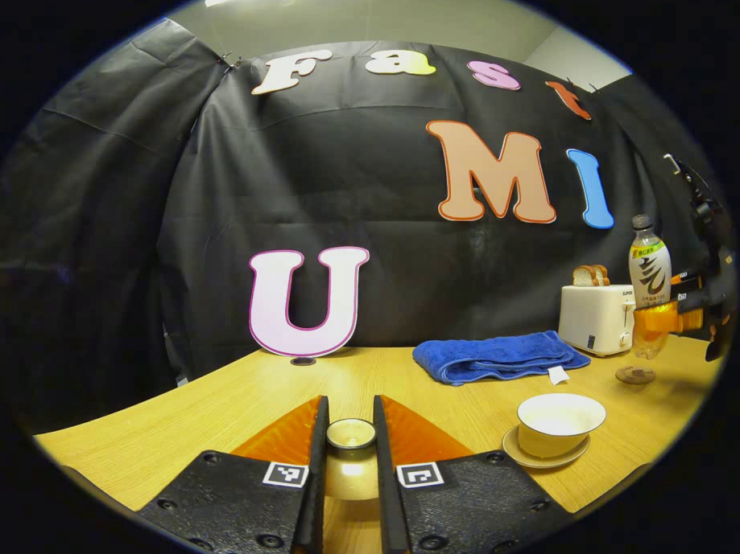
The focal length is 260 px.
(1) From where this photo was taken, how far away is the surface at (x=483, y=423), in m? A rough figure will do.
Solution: 0.23
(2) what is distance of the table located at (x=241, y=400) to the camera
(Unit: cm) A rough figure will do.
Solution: 27
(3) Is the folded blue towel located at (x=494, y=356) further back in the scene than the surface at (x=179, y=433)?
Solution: yep
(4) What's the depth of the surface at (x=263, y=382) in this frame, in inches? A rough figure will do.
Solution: 14
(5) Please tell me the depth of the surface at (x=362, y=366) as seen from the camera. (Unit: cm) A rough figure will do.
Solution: 47
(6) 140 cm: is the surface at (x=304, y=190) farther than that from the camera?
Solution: nope
